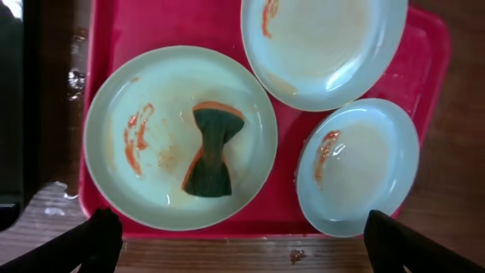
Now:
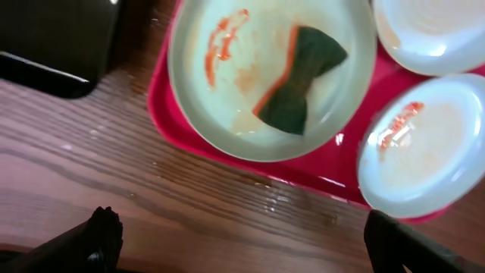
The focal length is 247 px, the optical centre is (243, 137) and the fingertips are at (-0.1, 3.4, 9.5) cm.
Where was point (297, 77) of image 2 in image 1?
[207, 151]
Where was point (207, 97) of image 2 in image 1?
[137, 184]
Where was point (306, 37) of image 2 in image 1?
[201, 118]
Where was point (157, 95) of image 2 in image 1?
[87, 197]
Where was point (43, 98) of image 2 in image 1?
out of view
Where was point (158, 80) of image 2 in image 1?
[85, 185]
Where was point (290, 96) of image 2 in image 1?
[206, 169]
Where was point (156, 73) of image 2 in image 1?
[81, 180]
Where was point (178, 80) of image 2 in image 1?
[103, 179]
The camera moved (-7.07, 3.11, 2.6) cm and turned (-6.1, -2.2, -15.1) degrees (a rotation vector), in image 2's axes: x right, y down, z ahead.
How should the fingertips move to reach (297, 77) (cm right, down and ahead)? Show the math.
In image 1: (207, 151)
Lens distortion: small
With the camera's turn undone = (207, 151) rotated by (6.1, 2.2, 15.1) degrees = (218, 116)
Disparity in x = 218 - 297 = -79 px
Pixels from centre = 218 - 243 = -25 px
Depth = (focal length * move right - pixels from centre * move ahead) / disparity = (247 * (-7.07) - (-25) * 2.6) / (-79) = (-1746.29 - (-65)) / (-79) = -1681.29 / (-79) = 21.3 cm
Right of the camera = (x - centre x) * depth / focal length = (297 - 243) * 21.3 / 247 = 4.7 cm
Down from the camera = (y - centre y) * depth / focal length = (77 - 137) * 21.3 / 247 = -5.2 cm
From the fingertips = (right, down, depth) - fingertips = (4.7, -5.2, 21.3) - (-0.1, 3.4, 9.5) = (4.8, -8.6, 11.8) cm
Between the fingers? no
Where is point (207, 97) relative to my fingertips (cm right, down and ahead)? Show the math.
In image 1: (137, 184)
Lens distortion: small
With the camera's turn undone = (137, 184) rotated by (6.1, 2.2, 15.1) degrees = (144, 130)
Disparity in x = 144 - 207 = -63 px
Pixels from centre = 144 - 243 = -99 px
Depth = (focal length * move right - pixels from centre * move ahead) / disparity = (247 * (-7.07) - (-99) * 2.6) / (-63) = (-1746.29 - (-257.4)) / (-63) = -1488.89 / (-63) = 23.6 cm
Right of the camera = (x - centre x) * depth / focal length = (207 - 243) * 23.6 / 247 = -3.4 cm
Down from the camera = (y - centre y) * depth / focal length = (97 - 137) * 23.6 / 247 = -3.8 cm
From the fingertips = (right, down, depth) - fingertips = (-3.4, -3.8, 23.6) - (-0.1, 3.4, 9.5) = (-3.3, -7.2, 14.1) cm
Between the fingers? no
